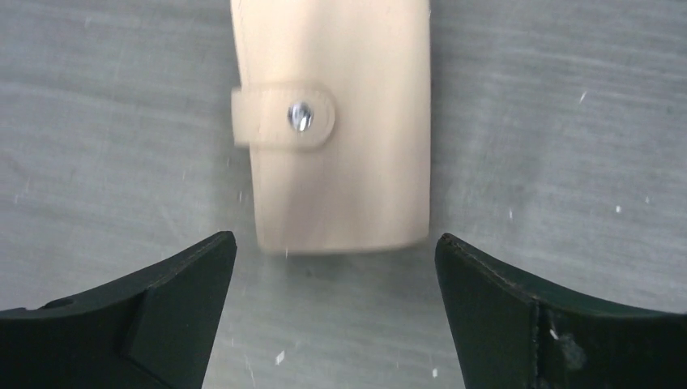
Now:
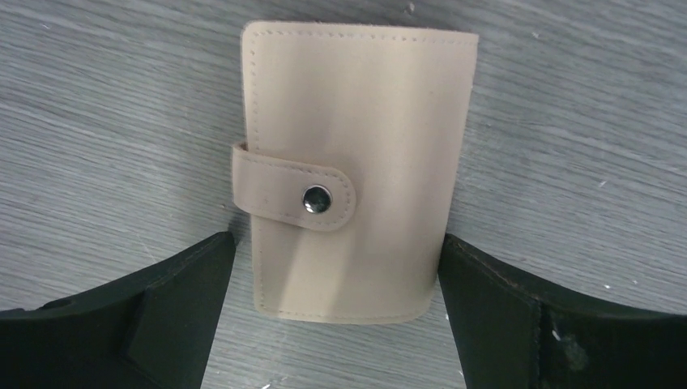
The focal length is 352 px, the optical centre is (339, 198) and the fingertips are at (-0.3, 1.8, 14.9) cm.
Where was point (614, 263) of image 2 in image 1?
[619, 181]
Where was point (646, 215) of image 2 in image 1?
[637, 125]
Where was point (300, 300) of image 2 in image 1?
[298, 232]
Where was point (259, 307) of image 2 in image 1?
[264, 246]
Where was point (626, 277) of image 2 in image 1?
[636, 196]
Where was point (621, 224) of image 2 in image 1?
[615, 138]
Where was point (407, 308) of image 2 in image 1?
[406, 237]
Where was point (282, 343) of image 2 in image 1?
[292, 302]
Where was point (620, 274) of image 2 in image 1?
[629, 193]
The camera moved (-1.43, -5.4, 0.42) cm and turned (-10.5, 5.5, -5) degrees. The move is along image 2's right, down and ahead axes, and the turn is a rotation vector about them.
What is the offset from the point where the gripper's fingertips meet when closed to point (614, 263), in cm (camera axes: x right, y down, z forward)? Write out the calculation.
Same point in image 1: (619, 181)
Lens distortion: small
With the camera's turn undone = (619, 181) rotated by (10.5, -5.5, 5) degrees = (575, 141)
Disparity in y = 141 − 263 = -122 px
Pixels from centre = 141 − 198 = -57 px
Depth = (focal length × move down − pixels from centre × move ahead) ÷ disparity = (352 × (-5.4) − (-57) × 0.42) ÷ (-122) = (-1900.8 − (-23.94)) ÷ (-122) = -1876.86 ÷ (-122) = 15.4 cm
Right of the camera ≈ 12.2 cm
Down from the camera ≈ 2.9 cm
Offset = (right, down, depth) − fingertips = (12.2, 2.9, 15.4) − (-0.3, 1.8, 14.9) = (12.5, 1.1, 0.5) cm
Is that point where the fingertips would close? no
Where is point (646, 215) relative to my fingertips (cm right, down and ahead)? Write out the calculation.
Same point in image 1: (637, 125)
Lens distortion: small
With the camera's turn undone = (637, 125) rotated by (10.5, -5.5, 5) degrees = (603, 87)
Disparity in y = 87 − 215 = -128 px
Pixels from centre = 87 − 198 = -111 px
Depth = (focal length × move down − pixels from centre × move ahead) ÷ disparity = (352 × (-5.4) − (-111) × 0.42) ÷ (-128) = (-1900.8 − (-46.62)) ÷ (-128) = -1854.18 ÷ (-128) = 14.5 cm
Right of the camera ≈ 12.8 cm
Down from the camera ≈ 0.7 cm
Offset = (right, down, depth) − fingertips = (12.8, 0.7, 14.5) − (-0.3, 1.8, 14.9) = (13.1, -1.1, -0.4) cm
Is that point where the fingertips would close? no
